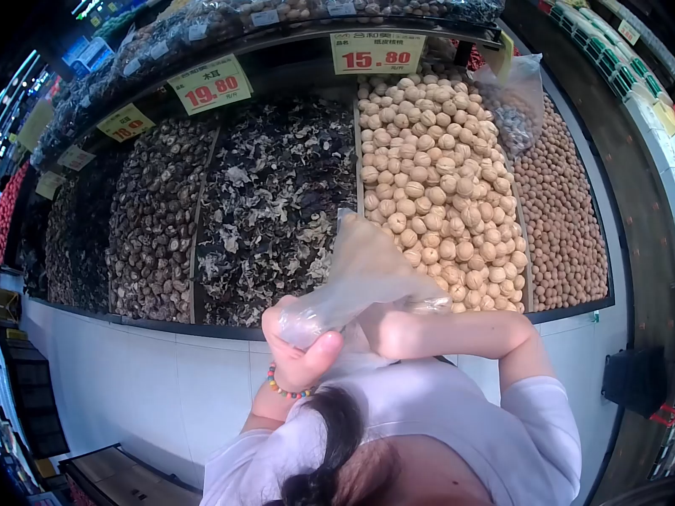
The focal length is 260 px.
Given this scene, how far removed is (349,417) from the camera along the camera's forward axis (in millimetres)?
189

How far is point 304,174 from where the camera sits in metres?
0.558

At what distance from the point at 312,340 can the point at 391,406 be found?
14.3 cm

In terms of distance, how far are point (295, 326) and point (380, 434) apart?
0.135m

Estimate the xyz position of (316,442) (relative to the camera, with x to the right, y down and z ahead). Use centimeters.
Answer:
(-2.0, 16.6, 18.2)

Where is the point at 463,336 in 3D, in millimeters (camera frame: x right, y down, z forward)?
(151, 100, 273)

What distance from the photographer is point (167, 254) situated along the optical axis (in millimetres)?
569

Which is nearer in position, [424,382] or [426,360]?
[424,382]

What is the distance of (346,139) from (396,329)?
482 mm

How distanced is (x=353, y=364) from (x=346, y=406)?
0.133ft

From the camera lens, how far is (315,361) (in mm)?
151

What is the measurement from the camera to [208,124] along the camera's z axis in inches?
25.99

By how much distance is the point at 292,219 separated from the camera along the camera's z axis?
549 mm

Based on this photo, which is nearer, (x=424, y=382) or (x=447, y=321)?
(x=424, y=382)

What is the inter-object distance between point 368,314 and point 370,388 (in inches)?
3.43

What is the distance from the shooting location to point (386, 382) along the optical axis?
0.841ft

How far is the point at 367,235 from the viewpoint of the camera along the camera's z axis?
364 millimetres

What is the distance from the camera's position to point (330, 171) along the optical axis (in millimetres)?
570

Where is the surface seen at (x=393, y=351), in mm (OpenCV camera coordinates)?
(62, 109, 267)

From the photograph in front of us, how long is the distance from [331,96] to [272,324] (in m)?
0.767
